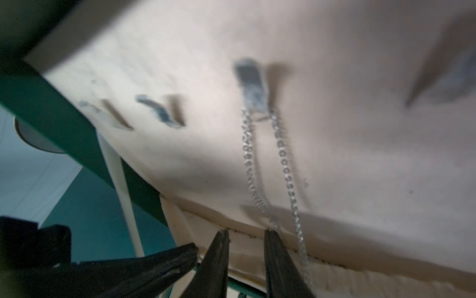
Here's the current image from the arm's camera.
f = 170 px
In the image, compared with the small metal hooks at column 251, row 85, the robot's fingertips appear lower.
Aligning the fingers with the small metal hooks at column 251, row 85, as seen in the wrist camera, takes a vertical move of 0.080 m up.
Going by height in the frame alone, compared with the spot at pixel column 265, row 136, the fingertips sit lower.
